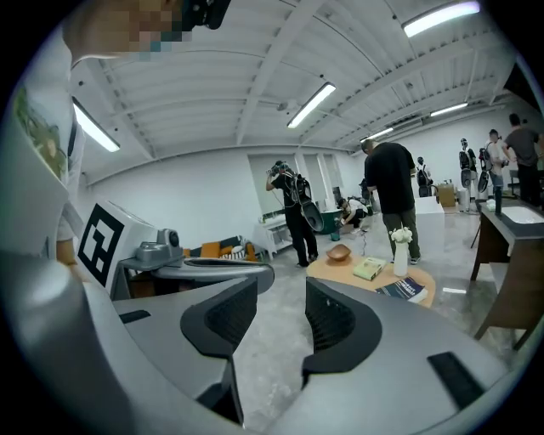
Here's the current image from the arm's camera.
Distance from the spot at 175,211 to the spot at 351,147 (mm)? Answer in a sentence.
Taking depth into account, the spot at 351,147 and the spot at 175,211 are 5945mm apart.
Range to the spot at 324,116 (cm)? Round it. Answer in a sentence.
Measured from the camera, the spot at 324,116 is 244cm away.
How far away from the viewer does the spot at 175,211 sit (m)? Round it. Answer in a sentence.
The estimated depth of the spot at 175,211 from the camera is 2.15m.
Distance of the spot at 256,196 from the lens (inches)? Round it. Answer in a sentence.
The z-distance from the camera to the spot at 256,196 is 116in.
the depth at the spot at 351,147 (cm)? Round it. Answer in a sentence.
The distance from the camera to the spot at 351,147 is 426cm.
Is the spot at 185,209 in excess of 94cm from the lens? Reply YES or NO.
YES
